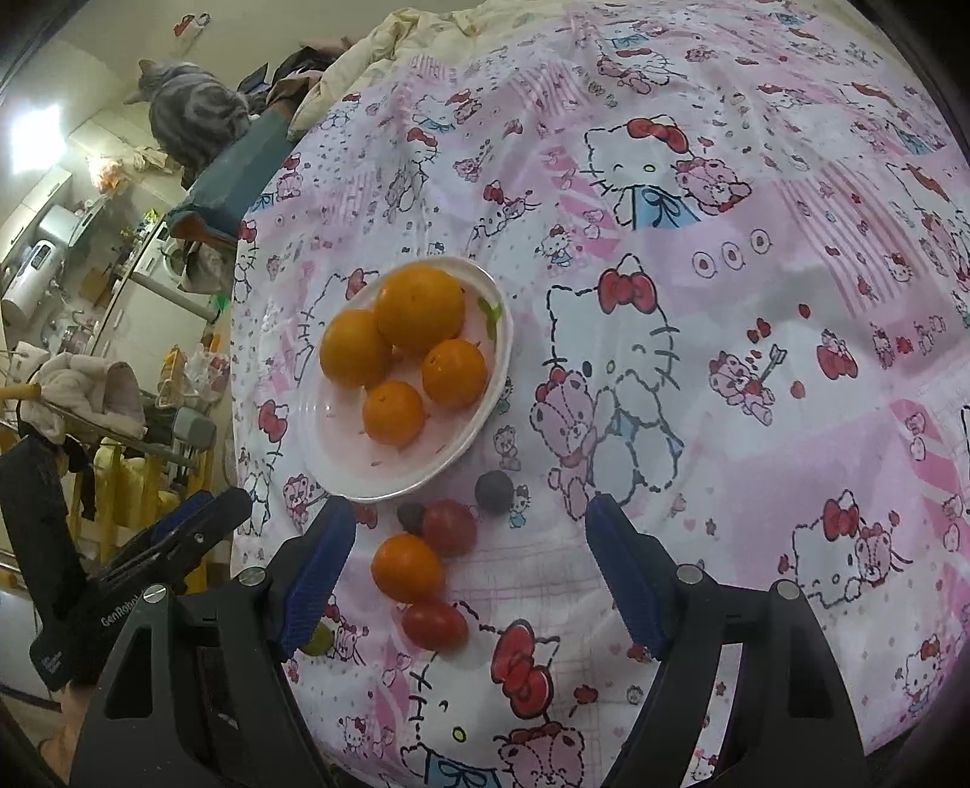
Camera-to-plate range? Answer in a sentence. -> Its depth is about 11.1 inches.
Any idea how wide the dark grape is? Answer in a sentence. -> That'd be about 0.9 inches.
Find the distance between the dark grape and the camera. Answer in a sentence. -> The depth is 8.3 inches.
